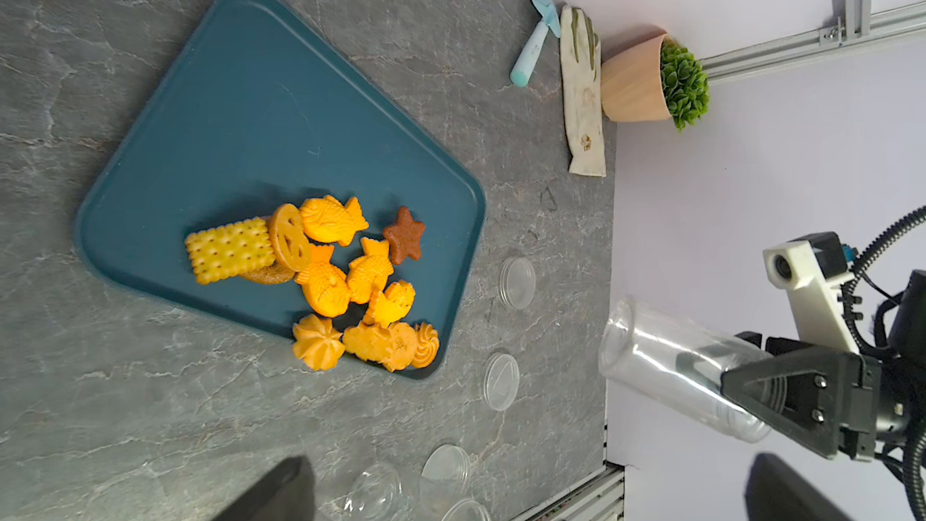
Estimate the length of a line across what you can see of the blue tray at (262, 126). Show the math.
Physical size ≈ 31.1 cm
Opposite edges: (136, 120), (479, 235)
Size in pixels = sqrt((479 - 136)^2 + (235 - 120)^2) = 362 px
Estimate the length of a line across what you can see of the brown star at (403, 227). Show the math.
Physical size ≈ 4.6 cm
Opposite edges: (398, 210), (413, 259)
Size in pixels = sqrt((413 - 398)^2 + (259 - 210)^2) = 51 px
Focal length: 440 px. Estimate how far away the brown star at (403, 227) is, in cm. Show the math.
Distance = focal length * physical size / size in pixels = 440 * 4.6 / 51 = 39.7 cm
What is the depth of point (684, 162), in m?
0.84
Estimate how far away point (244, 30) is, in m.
0.32
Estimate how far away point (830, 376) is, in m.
0.27
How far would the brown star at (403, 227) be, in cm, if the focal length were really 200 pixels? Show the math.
Distance = focal length * physical size / size in pixels = 200 * 4.6 / 51 = 18.0 cm
